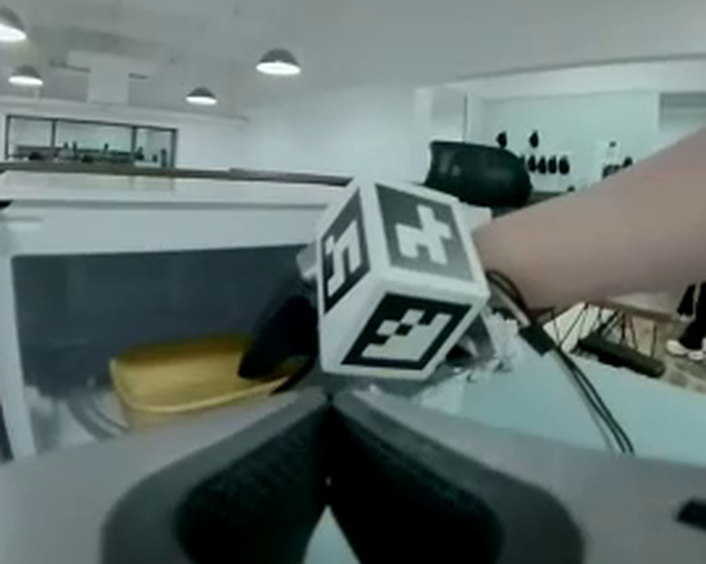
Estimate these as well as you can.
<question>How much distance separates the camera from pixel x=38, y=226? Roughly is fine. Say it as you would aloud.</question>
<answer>Eighteen centimetres.</answer>
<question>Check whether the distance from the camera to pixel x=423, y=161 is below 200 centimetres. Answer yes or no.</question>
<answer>No.</answer>
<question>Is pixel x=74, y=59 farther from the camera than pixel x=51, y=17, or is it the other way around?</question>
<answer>Pixel x=74, y=59.</answer>
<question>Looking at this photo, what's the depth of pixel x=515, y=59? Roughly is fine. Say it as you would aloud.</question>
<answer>Three hundred thirteen centimetres.</answer>
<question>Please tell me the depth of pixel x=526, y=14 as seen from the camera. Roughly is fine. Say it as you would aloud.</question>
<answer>Two hundred ninety centimetres.</answer>
